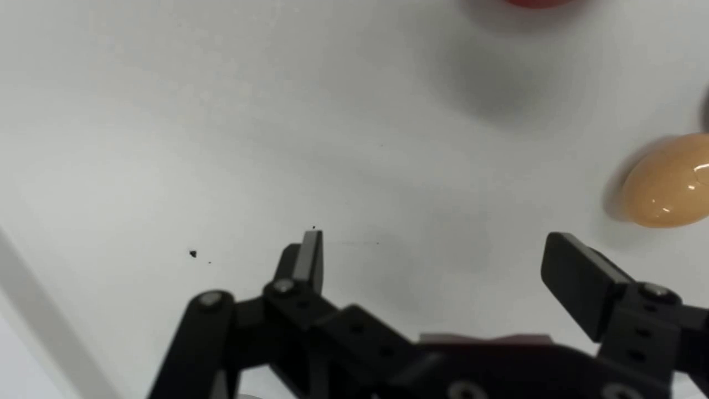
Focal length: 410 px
What is the depth value of point x=147, y=371 in cm? Reply in plain English.
Around 33.3 cm.
How far off is point x=581, y=123 from whoever took this picture in cm? Reply in plain English.
Somewhere near 25.2 cm.
From the viewpoint of this shot, is point x=139, y=75 under 14 cm away?
no
please estimate depth for point x=589, y=272
Use cm. Reply in plain English.
It's about 13.1 cm away.
Depth of point x=80, y=270 from the viewer in cm? Reply in plain English.
I'd say 31.0 cm.
What is the true 3D distance from point x=641, y=229 to point x=581, y=123 in cm? Reply in plain English.
approx 8.4 cm
What distance separates point x=232, y=133 from point x=589, y=272 in cm? Reply in plain English.
21.9 cm
How far away from the viewer does point x=641, y=229 sit in cm? Reply in plain English.
It's about 26.8 cm away.
